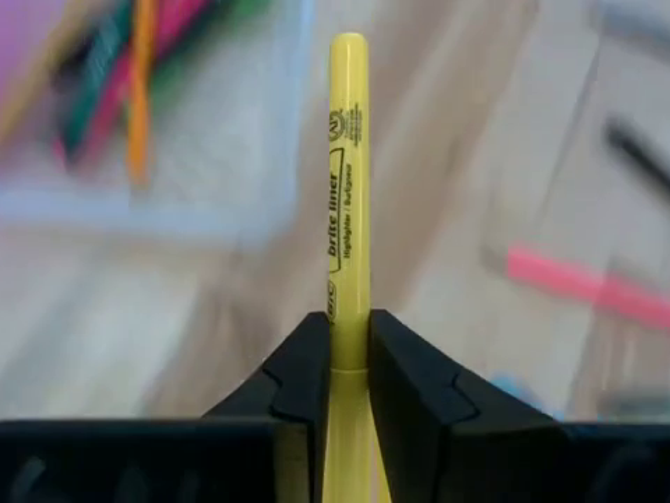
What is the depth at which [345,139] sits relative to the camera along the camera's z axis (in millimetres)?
97

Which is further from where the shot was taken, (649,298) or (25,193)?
(649,298)

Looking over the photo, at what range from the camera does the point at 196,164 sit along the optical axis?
8.03 inches

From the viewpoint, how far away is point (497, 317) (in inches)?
8.52

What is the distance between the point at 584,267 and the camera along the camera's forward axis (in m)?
0.23

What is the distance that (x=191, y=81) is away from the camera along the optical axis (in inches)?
8.49

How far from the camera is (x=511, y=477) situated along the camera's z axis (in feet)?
0.15

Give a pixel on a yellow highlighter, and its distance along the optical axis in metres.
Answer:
(346,196), 0.096 metres

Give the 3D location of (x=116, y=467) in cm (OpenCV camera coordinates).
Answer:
(-1.7, 1.7, 3.4)

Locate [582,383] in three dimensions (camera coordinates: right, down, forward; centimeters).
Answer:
(11.6, 6.2, 21.6)

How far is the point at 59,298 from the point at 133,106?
8.7cm

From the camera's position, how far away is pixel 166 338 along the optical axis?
7.13 inches

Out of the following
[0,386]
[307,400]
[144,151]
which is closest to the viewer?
[307,400]

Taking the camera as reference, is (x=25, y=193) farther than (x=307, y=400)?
Yes

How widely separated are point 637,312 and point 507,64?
151 millimetres

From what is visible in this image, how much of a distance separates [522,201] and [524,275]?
4.0 cm

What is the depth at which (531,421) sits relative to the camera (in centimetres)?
6.0

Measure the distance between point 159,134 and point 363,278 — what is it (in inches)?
5.94
